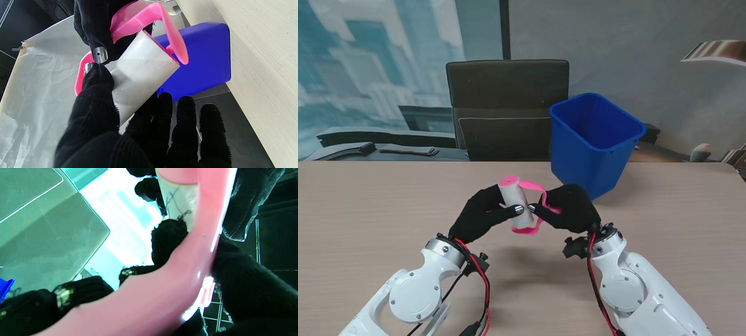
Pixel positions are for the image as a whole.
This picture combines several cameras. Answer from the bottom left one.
Operator: Which one is deeper in the image, the spot at pixel (158, 211) or the spot at pixel (291, 177)?
Robot: spot at pixel (291, 177)
Operator: Which one is deeper in the image, the spot at pixel (275, 236) or the spot at pixel (116, 236)?
Robot: spot at pixel (275, 236)
Operator: Which one is deeper in the image, the spot at pixel (100, 192) or the spot at pixel (29, 227)?
Robot: spot at pixel (100, 192)
Operator: Along the viewing direction, how far away is the spot at pixel (81, 257) (millimeters)?
Robot: 472
